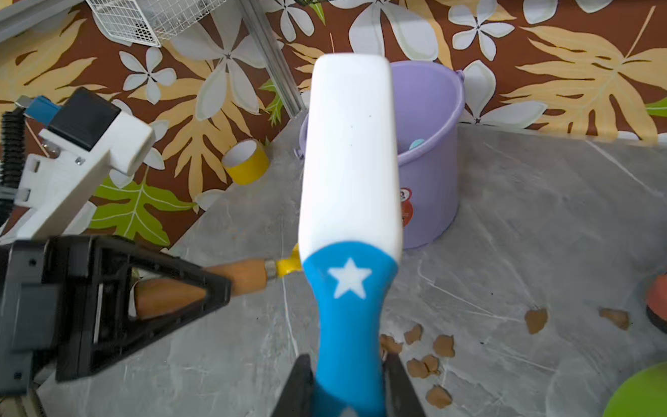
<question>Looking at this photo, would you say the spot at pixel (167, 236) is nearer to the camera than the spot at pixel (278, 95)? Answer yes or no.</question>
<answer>yes</answer>
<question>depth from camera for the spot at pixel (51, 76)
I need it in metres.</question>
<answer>about 0.518 m</answer>
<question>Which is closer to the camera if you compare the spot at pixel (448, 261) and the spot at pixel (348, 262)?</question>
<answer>the spot at pixel (348, 262)</answer>
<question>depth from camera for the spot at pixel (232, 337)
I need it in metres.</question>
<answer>about 0.503 m</answer>
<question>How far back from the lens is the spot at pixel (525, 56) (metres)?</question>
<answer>about 0.494 m</answer>
